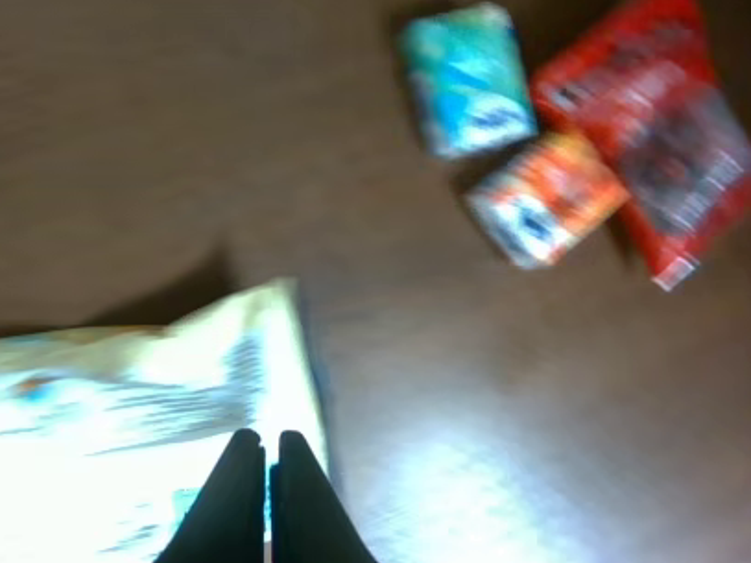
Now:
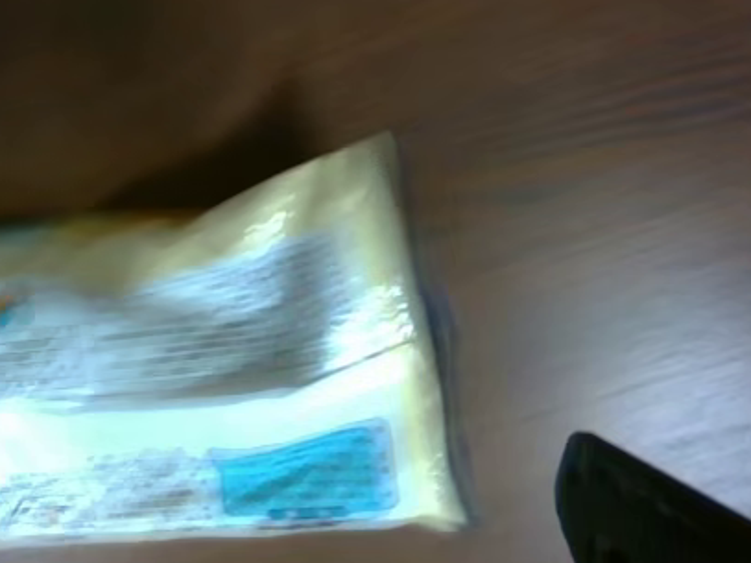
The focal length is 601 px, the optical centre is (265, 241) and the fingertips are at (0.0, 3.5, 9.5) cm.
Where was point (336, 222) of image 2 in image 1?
[263, 330]
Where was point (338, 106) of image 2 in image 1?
[251, 260]
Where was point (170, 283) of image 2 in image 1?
[156, 367]
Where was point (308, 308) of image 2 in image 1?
[247, 384]
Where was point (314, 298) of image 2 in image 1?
[250, 377]
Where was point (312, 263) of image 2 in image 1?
[248, 355]
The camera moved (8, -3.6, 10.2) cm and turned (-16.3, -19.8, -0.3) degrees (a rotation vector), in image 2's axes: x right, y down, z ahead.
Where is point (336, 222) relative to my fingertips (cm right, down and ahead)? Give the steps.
In image 1: (263, 330)
Lens distortion: small
Corrected for the turn = (263, 330) rotated by (16.3, 19.8, 0.3) degrees = (480, 157)
Shift in x = 480 − 336 = 144 px
Pixels from centre = 480 − 265 = 215 px
Depth = (focal length × move right − pixels from centre × move ahead) ÷ shift = (601 × 8 − 215 × 10.2) ÷ 144 = (4808 − 2193) ÷ 144 = 2615 ÷ 144 = 18.2 cm
Right of the camera = (x − centre x) × depth ÷ focal length = (336 − 265) × 18.2 ÷ 601 = 2.2 cm
Down from the camera = (y − centre y) × depth ÷ focal length = (222 − 241) × 18.2 ÷ 601 = -0.6 cm
Offset = (right, down, depth) − fingertips = (2.2, -0.6, 18.2) − (0.0, 3.5, 9.5) = (2.2, -4.1, 8.7) cm
Would closing now pinch that exact spot? no
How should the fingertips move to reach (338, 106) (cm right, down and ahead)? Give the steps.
In image 1: (251, 260)
Lens distortion: small
Corrected for the turn = (251, 260) rotated by (16.3, 19.8, 0.3) degrees = (471, 81)
Shift in x = 471 − 338 = 133 px
Pixels from centre = 471 − 265 = 206 px
Depth = (focal length × move right − pixels from centre × move ahead) ÷ shift = (601 × 8 − 206 × 10.2) ÷ 133 = (4808 − 2101.2) ÷ 133 = 2706.8 ÷ 133 = 20.4 cm
Right of the camera = (x − centre x) × depth ÷ focal length = (338 − 265) × 20.4 ÷ 601 = 2.5 cm
Down from the camera = (y − centre y) × depth ÷ focal length = (106 − 241) × 20.4 ÷ 601 = -4.6 cm
Offset = (right, down, depth) − fingertips = (2.5, -4.6, 20.4) − (0.0, 3.5, 9.5) = (2.5, -8.1, 10.9) cm
Would closing now pinch that exact spot? no
